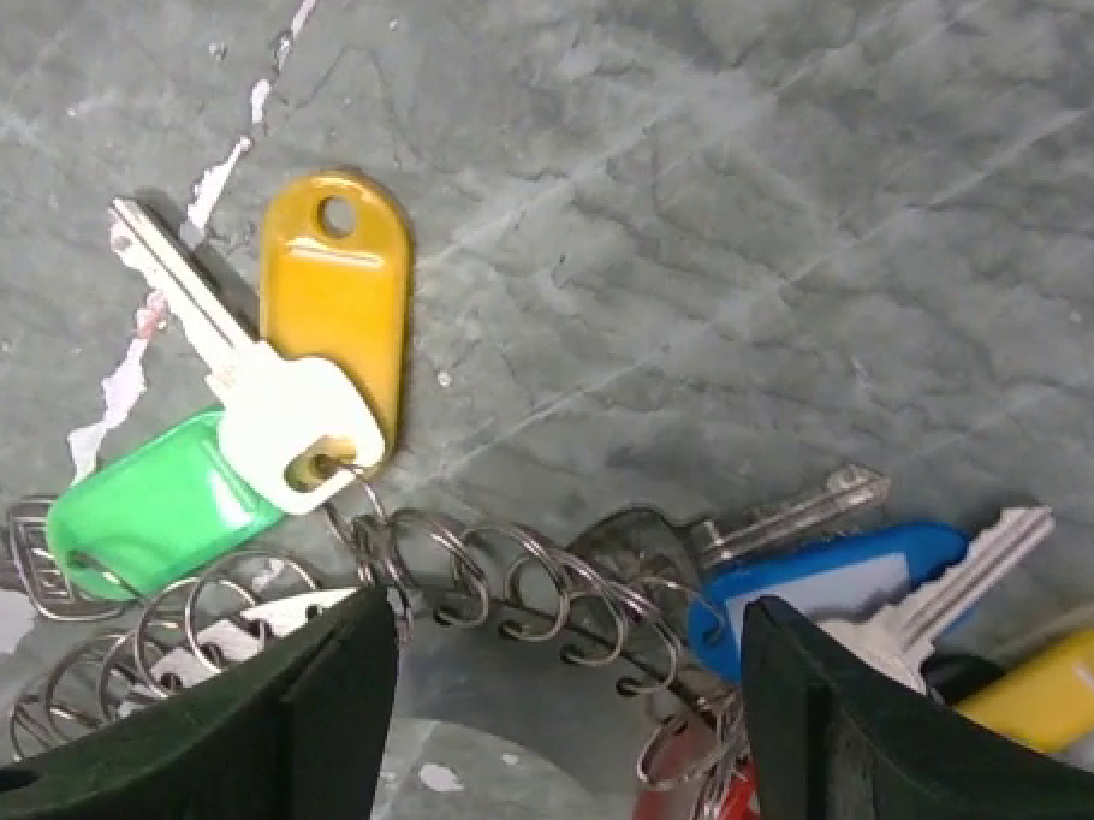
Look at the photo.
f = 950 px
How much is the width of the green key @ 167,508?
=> 0.9 in.
